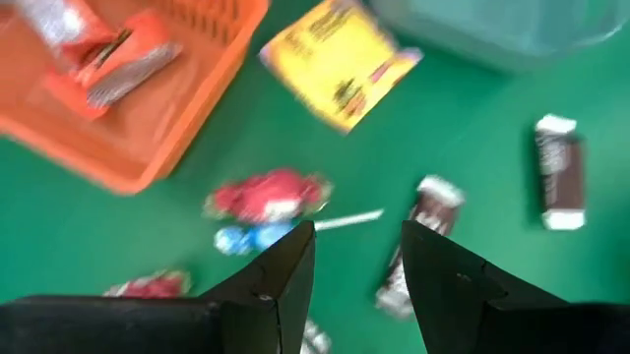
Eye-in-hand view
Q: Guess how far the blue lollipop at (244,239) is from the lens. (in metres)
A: 0.175 m.
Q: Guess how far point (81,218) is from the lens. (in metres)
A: 0.173 m.
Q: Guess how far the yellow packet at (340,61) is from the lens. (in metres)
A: 0.203 m.
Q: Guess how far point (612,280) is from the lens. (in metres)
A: 0.224 m.
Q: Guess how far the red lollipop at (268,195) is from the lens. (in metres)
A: 0.166 m.
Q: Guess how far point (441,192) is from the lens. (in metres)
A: 0.206 m.
